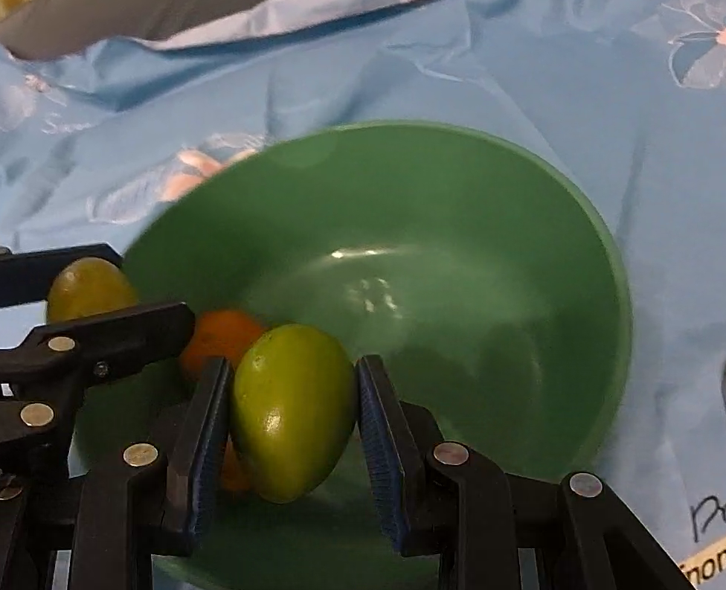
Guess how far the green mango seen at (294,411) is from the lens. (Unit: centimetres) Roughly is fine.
10 centimetres

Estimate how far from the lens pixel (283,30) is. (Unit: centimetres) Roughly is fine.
49 centimetres

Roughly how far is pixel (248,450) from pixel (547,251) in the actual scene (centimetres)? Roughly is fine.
14 centimetres

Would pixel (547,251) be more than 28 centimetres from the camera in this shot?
no

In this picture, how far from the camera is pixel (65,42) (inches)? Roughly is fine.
17 inches

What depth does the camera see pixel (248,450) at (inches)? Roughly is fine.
4 inches

